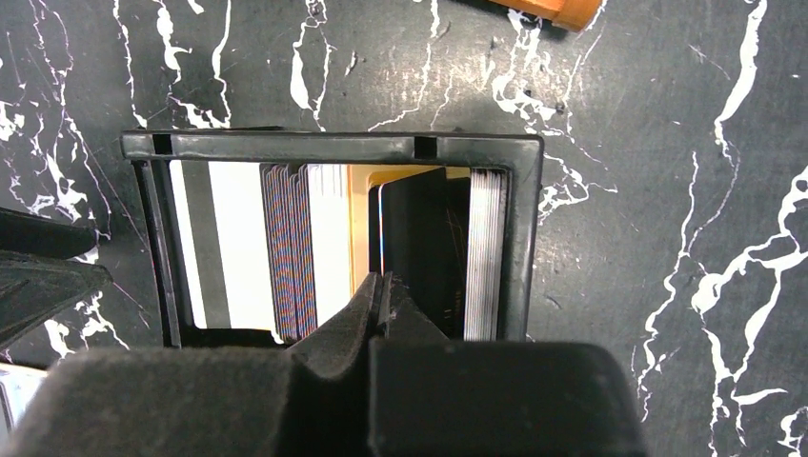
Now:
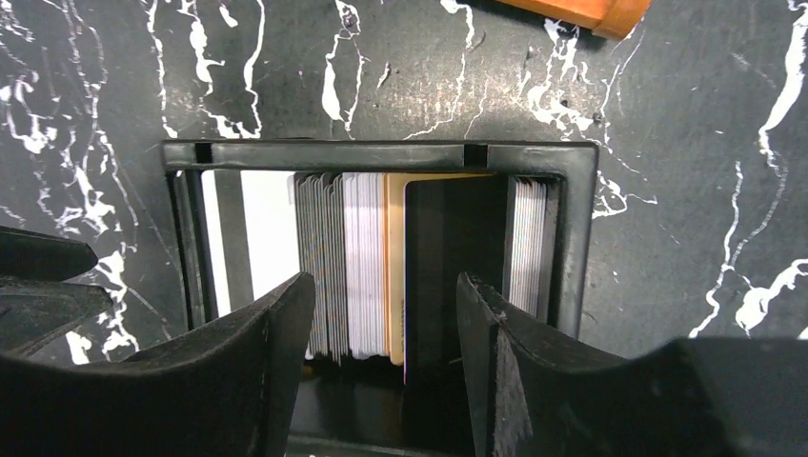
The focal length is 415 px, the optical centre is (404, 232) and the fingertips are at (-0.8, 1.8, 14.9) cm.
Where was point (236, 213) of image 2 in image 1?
[204, 202]
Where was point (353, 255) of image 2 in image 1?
[319, 243]
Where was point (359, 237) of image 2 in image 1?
[323, 226]
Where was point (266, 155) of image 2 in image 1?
[223, 146]
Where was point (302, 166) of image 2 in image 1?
[259, 157]
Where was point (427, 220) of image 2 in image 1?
[391, 209]
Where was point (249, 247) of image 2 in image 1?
[218, 234]
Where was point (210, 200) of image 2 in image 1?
[178, 189]
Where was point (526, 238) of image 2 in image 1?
[481, 227]
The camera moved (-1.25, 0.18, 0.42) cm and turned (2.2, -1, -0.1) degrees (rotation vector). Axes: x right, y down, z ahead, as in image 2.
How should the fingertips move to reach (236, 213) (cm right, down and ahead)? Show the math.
Same point in image 1: (204, 202)
Lens distortion: small
With the camera's turn undone = (204, 202) rotated by (-2.2, 1, 0.1) degrees = (213, 218)
Disparity in x = 213 − 236 = -23 px
Pixels from centre = 213 − 404 = -191 px
Depth = (focal length × move right − pixels from centre × move ahead) ÷ disparity = (415 × (-1.25) − (-191) × 0.42) ÷ (-23) = (-518.75 − (-80.22)) ÷ (-23) = -438.53 ÷ (-23) = 19.1 cm
Right of the camera = (x − centre x) × depth ÷ focal length = (236 − 404) × 19.1 ÷ 415 = -7.7 cm
Down from the camera = (y − centre y) × depth ÷ focal length = (213 − 232) × 19.1 ÷ 415 = -0.9 cm
From the fingertips = (right, down, depth) − fingertips = (-7.7, -0.9, 19.1) − (-0.8, 1.8, 14.9) = (-6.9, -2.7, 4.2) cm
If I closed now, would that point be between the fingertips? no
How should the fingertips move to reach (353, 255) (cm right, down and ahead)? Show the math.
Same point in image 1: (319, 243)
Lens distortion: small
With the camera's turn undone = (319, 243) rotated by (-2.2, 1, 0.1) degrees = (326, 259)
Disparity in x = 326 − 353 = -27 px
Pixels from centre = 326 − 404 = -78 px
Depth = (focal length × move right − pixels from centre × move ahead) ÷ disparity = (415 × (-1.25) − (-78) × 0.42) ÷ (-27) = (-518.75 − (-32.76)) ÷ (-27) = -485.99 ÷ (-27) = 18.0 cm
Right of the camera = (x − centre x) × depth ÷ focal length = (353 − 404) × 18.0 ÷ 415 = -2.2 cm
Down from the camera = (y − centre y) × depth ÷ focal length = (255 − 232) × 18.0 ÷ 415 = 1.0 cm
From the fingertips = (right, down, depth) − fingertips = (-2.2, 1.0, 18.0) − (-0.8, 1.8, 14.9) = (-1.4, -0.8, 3.1) cm
If I closed now, would that point be between the fingertips? no
